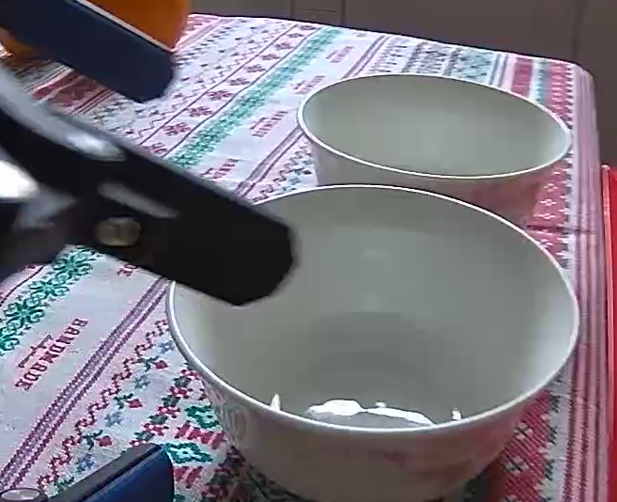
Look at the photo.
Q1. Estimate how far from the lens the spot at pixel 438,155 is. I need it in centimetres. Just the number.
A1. 31.9

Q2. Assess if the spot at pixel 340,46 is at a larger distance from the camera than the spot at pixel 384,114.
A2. Yes

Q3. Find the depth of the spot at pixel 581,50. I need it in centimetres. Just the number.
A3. 101.5

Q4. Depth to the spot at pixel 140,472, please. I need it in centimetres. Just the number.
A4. 12.0

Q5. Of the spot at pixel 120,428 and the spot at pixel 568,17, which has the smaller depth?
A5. spot at pixel 120,428

